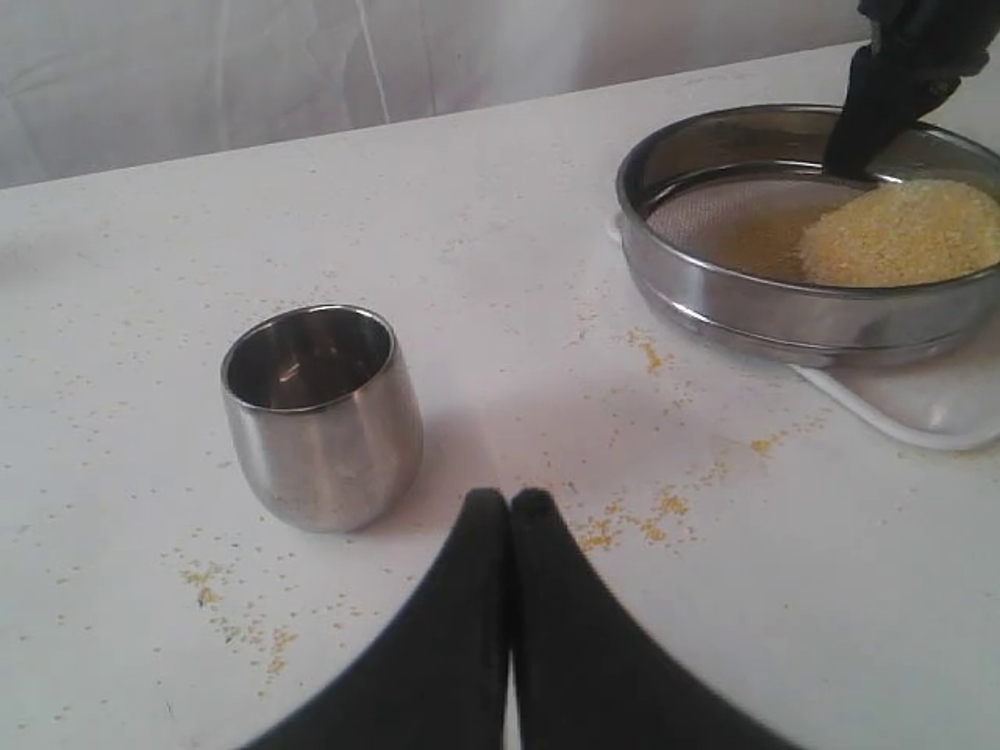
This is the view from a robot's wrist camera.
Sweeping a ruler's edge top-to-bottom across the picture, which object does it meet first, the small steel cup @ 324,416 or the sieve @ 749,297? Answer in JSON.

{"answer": "the sieve"}

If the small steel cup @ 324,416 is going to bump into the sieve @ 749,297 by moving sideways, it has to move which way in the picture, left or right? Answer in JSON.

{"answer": "right"}

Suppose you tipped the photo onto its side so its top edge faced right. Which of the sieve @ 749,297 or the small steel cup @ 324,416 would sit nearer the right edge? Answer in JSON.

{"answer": "the sieve"}

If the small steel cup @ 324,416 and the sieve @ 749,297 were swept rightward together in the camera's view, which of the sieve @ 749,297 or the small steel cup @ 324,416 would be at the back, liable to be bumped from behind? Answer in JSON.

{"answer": "the small steel cup"}

